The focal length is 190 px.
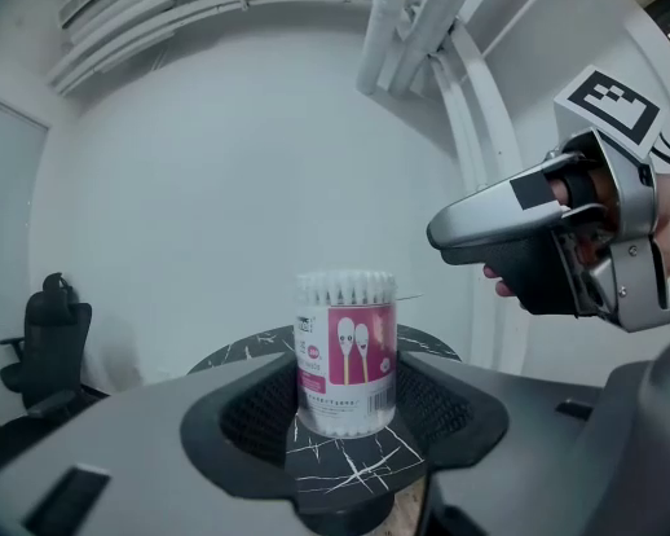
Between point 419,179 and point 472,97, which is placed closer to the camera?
point 472,97

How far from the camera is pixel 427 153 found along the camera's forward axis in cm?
103.8

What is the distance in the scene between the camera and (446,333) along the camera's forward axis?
1060 millimetres

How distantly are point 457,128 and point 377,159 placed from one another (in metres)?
0.457

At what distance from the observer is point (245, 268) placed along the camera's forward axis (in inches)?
38.00

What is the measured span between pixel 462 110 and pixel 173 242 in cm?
161.9

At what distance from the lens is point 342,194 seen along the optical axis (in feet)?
3.261

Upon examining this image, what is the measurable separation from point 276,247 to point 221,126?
83.7 centimetres

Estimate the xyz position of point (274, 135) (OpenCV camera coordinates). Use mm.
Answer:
(-348, -745, 954)

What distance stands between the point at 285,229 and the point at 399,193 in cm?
65.6

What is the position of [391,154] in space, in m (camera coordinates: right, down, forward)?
(0.325, -0.664, 1.016)

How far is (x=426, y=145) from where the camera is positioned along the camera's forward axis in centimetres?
103.7

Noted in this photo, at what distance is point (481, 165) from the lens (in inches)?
24.31

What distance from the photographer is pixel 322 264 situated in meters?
0.990

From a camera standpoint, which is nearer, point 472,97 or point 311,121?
point 472,97

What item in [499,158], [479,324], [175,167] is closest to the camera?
[499,158]

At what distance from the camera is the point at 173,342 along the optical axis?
3.127 ft

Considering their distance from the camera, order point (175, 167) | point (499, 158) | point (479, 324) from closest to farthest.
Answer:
point (499, 158), point (479, 324), point (175, 167)

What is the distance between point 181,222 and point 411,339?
127.7 centimetres

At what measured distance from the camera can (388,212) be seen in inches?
40.11

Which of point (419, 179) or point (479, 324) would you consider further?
point (419, 179)

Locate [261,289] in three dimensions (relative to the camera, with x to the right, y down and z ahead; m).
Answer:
(-0.374, 0.110, 0.973)

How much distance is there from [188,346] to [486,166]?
1.730 m
